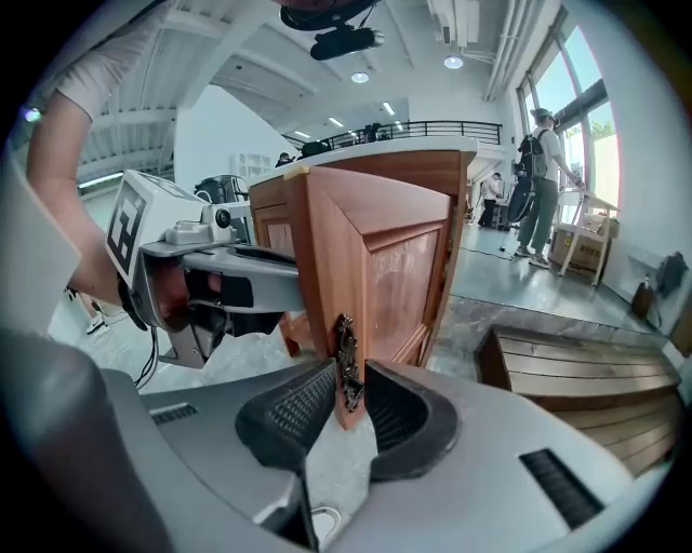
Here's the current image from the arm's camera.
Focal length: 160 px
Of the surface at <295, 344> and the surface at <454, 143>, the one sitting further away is the surface at <295, 344>.
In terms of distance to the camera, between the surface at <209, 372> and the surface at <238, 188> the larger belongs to the surface at <238, 188>.
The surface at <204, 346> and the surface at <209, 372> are 1.01 m apart.
